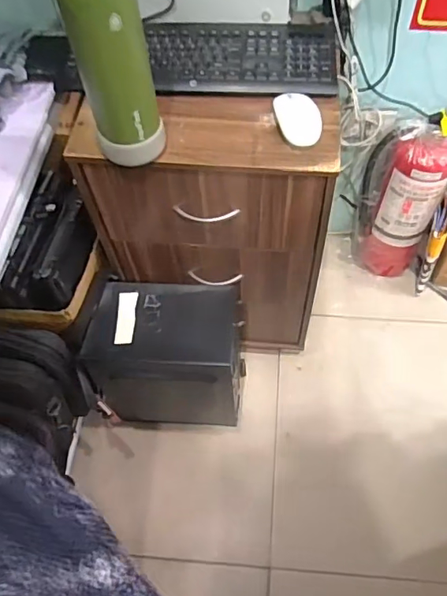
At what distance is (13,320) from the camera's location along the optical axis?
87.4cm

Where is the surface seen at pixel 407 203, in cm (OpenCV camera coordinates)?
(42.0, -21.3, 111.2)

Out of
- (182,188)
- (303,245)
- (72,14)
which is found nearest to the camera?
(72,14)

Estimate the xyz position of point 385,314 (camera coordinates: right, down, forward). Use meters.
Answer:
(0.451, 0.046, 1.343)

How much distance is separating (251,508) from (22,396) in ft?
1.776

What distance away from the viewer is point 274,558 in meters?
1.000

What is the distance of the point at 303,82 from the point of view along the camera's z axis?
2.560 ft

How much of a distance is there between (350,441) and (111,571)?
3.140 ft

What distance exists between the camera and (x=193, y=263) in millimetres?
962

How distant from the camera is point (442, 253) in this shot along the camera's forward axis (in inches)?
48.16

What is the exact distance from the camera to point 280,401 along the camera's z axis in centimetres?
116.5

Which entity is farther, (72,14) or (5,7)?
(5,7)

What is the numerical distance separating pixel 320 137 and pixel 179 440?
0.758m

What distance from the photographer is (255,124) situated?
0.757 m

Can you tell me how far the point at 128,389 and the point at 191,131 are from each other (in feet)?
2.037

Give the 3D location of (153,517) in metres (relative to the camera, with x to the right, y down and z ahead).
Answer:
(-0.151, 0.476, 1.050)

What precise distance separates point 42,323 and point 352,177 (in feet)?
2.642

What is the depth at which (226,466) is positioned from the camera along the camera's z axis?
1.094m

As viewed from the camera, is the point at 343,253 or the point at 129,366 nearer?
the point at 129,366

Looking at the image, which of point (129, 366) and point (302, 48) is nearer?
point (302, 48)

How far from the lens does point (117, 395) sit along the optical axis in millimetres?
1136

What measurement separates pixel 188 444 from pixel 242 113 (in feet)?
2.428

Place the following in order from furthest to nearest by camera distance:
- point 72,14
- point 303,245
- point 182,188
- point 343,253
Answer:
point 343,253 → point 303,245 → point 182,188 → point 72,14
